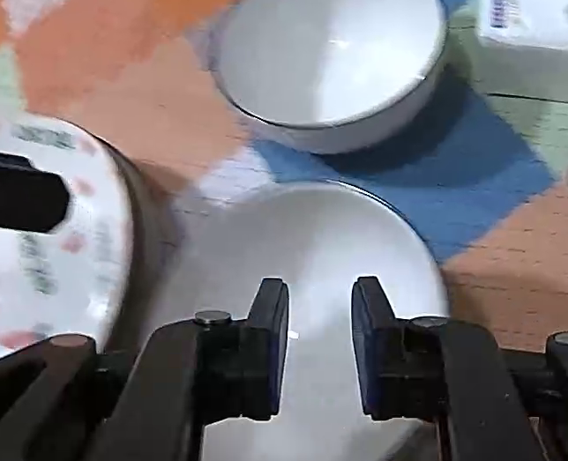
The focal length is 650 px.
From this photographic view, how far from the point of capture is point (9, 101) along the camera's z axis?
0.453 m

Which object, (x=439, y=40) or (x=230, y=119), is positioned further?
(x=230, y=119)

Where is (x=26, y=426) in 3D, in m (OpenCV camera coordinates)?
(-0.029, 0.023, 0.069)

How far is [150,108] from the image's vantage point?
1.335 ft

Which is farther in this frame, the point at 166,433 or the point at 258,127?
the point at 258,127

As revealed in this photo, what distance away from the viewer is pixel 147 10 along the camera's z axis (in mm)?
457

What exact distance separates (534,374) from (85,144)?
29.8 cm

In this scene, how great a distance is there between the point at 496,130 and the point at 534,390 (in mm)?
265

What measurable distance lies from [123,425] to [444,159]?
11.19 inches

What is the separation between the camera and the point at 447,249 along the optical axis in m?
0.308

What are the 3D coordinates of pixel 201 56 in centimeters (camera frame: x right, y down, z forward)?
(-5.4, -11.2, 41.7)

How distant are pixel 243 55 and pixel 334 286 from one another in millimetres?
153

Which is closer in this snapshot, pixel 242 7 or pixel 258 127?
pixel 258 127

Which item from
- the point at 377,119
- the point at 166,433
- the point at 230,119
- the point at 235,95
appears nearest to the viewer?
the point at 166,433

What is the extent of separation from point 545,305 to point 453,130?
0.108 metres

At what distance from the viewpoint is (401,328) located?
0.351 ft

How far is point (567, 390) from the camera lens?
8.1 centimetres

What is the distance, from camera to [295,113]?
0.365m

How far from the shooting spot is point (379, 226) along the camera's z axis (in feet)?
0.772

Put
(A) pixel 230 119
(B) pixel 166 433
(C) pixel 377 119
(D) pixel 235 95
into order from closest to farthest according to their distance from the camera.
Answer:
(B) pixel 166 433, (C) pixel 377 119, (D) pixel 235 95, (A) pixel 230 119

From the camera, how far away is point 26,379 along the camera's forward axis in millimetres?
85

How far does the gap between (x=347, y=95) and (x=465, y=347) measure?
11.18 inches

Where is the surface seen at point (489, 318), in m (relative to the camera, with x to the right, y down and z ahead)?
(0.092, 0.041, 0.287)
